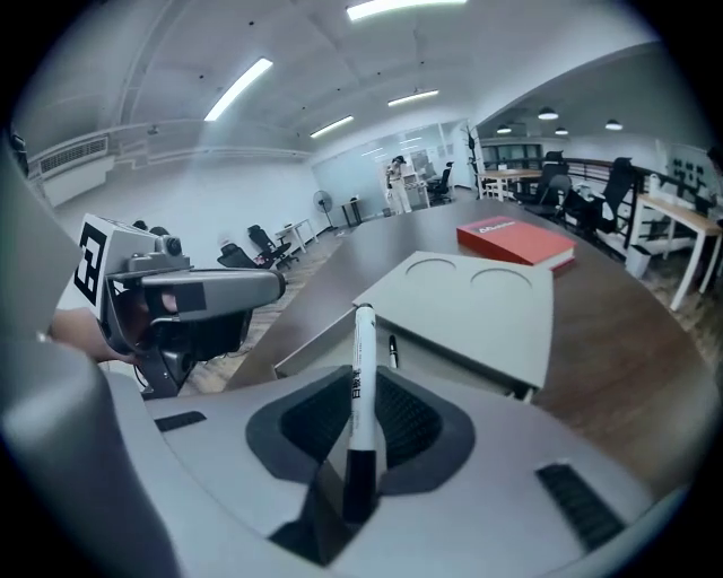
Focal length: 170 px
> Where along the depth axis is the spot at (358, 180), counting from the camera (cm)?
491.7 cm
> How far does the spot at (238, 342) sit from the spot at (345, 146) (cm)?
615.0 cm
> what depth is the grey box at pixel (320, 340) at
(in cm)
23.5 cm
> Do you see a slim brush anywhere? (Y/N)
N
